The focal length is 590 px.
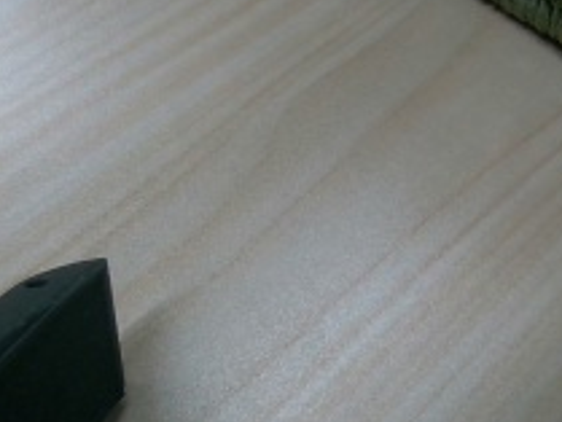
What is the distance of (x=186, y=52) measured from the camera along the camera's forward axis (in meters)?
0.17

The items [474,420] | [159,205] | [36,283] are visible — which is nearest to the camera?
[36,283]

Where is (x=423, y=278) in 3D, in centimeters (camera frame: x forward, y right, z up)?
(13.6, 3.4, -1.6)

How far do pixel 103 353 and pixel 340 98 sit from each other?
0.10 metres

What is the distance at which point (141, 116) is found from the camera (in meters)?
0.16

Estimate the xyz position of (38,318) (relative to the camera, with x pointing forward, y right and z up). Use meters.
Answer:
(0.076, -0.030, -0.013)

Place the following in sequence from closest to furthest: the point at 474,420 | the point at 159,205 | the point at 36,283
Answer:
the point at 36,283
the point at 474,420
the point at 159,205

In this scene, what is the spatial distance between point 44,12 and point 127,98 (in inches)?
1.63

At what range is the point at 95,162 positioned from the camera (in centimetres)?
15.8

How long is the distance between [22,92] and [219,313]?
85 millimetres

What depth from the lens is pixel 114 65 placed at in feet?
0.56

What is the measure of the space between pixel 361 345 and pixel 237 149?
0.199 feet

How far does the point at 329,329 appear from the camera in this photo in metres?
0.13

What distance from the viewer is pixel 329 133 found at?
6.17 inches

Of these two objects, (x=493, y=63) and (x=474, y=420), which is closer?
(x=474, y=420)

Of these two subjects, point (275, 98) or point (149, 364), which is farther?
point (275, 98)

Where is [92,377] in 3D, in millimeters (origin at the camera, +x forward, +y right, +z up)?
(89, -27, -25)

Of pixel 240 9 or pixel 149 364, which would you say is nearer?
pixel 149 364

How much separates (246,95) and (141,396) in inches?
3.25

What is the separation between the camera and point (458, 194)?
0.478 feet

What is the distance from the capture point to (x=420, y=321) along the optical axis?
13.2cm

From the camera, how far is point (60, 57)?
17.4 centimetres
